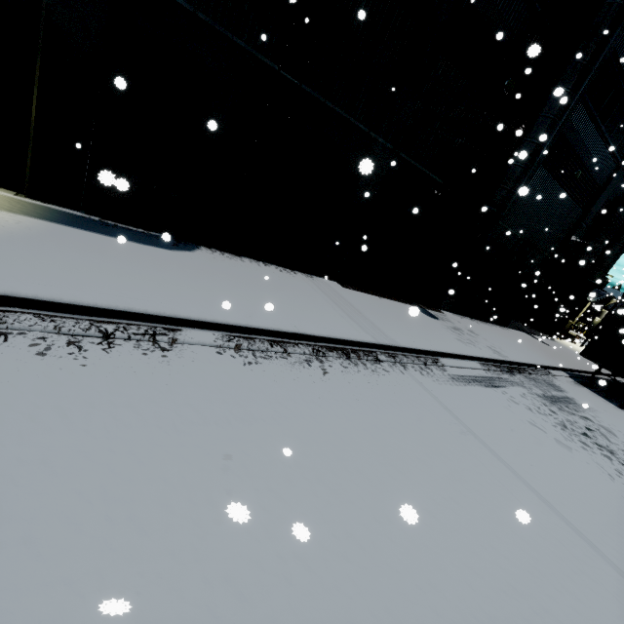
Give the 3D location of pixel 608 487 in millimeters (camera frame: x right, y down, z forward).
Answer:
(6222, 3688, 6539)

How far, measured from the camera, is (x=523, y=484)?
5.32 metres

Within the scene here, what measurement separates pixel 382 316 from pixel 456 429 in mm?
4761

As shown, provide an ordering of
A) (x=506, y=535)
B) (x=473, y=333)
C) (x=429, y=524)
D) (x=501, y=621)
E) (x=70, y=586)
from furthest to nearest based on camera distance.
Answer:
1. (x=473, y=333)
2. (x=506, y=535)
3. (x=429, y=524)
4. (x=501, y=621)
5. (x=70, y=586)

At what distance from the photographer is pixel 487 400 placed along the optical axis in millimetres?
8164

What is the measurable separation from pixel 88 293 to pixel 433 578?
5.52m

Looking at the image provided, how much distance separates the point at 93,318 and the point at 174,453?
2509mm

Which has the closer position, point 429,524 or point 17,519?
point 17,519

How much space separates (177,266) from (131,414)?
4.25 m

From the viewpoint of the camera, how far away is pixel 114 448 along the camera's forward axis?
297 cm

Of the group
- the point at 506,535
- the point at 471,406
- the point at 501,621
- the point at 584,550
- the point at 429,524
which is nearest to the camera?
the point at 501,621

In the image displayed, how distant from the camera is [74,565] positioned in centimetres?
214

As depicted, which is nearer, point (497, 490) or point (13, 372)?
point (13, 372)

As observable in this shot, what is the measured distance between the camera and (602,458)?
309 inches

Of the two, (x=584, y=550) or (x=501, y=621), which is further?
(x=584, y=550)

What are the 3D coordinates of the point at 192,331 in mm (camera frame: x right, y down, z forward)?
(-1990, 317, 5199)

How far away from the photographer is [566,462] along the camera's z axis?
6793mm

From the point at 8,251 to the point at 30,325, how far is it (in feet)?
5.90

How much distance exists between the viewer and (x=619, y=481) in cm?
708

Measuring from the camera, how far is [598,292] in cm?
5475

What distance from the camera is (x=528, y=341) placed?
62.7ft

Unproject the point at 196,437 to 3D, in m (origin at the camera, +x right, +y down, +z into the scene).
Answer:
(-1.28, 1.39, 3.47)

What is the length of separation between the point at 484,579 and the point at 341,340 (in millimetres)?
4535
